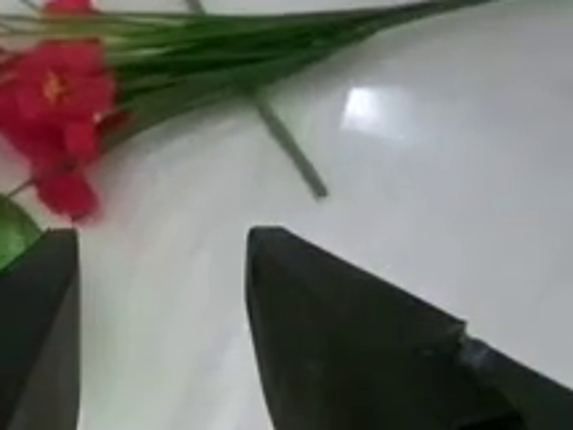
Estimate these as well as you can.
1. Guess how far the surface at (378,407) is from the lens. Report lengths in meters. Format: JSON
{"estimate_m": 0.075}
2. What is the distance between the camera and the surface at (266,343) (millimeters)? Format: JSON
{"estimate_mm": 101}
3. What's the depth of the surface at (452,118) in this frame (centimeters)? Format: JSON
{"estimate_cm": 34.0}
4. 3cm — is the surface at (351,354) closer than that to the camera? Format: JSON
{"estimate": false}
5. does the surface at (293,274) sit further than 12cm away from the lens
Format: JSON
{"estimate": false}
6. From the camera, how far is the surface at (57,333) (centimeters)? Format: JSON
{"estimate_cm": 8.0}
